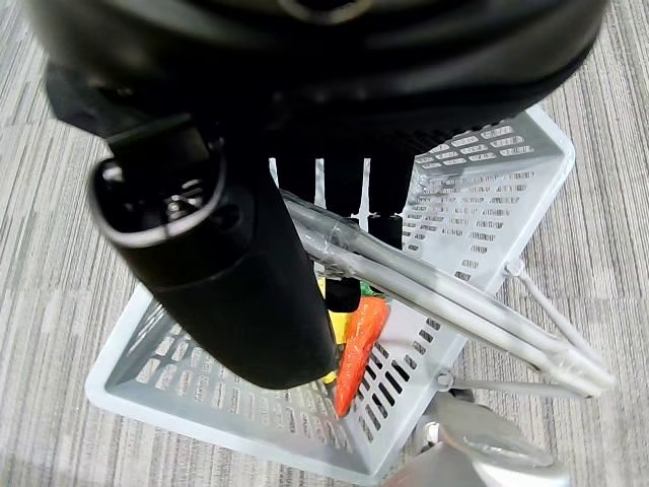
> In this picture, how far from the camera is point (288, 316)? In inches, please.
It's 2.5 inches away.
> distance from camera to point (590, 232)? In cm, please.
Around 56.2 centimetres.
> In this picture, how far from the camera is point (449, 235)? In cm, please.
Point (449, 235) sits about 35.3 centimetres away.
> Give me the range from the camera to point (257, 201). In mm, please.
53 millimetres from the camera.
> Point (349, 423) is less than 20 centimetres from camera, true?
No.
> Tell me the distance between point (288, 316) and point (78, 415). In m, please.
That's roughly 0.910 metres.
